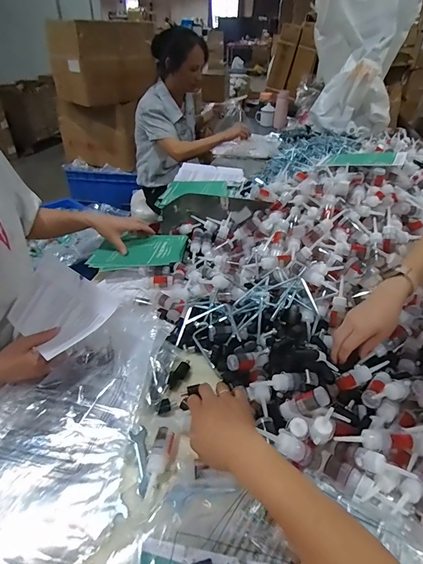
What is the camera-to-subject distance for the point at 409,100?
6.737ft

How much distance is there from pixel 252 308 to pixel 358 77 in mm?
1198

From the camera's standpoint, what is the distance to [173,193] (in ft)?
3.455

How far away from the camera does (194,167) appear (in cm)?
119.3

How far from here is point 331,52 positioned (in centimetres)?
141.7

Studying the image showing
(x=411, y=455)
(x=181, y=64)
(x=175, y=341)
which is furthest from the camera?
(x=181, y=64)

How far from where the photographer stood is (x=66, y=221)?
88.3 centimetres

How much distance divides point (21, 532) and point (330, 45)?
5.752 feet

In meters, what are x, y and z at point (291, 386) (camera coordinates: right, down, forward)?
(0.123, 0.156, 0.540)

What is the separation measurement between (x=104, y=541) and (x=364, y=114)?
63.85 inches

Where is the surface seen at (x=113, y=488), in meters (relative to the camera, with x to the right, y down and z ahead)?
(-0.128, 0.270, 0.484)

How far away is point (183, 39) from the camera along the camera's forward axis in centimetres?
136.8

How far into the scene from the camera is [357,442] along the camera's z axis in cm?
48.3

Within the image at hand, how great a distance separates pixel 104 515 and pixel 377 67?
1.633 metres

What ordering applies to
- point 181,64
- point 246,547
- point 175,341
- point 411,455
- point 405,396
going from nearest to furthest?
point 246,547 → point 411,455 → point 405,396 → point 175,341 → point 181,64

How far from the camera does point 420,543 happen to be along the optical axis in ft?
1.381

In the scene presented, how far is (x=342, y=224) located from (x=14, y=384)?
0.691 metres

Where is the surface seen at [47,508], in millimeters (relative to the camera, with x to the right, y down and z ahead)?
(-206, 283, 468)

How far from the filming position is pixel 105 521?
0.460 meters

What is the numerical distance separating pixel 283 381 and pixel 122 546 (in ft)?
0.940

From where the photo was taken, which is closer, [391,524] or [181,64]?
[391,524]

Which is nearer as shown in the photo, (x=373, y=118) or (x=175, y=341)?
(x=175, y=341)

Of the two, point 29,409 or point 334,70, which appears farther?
point 334,70
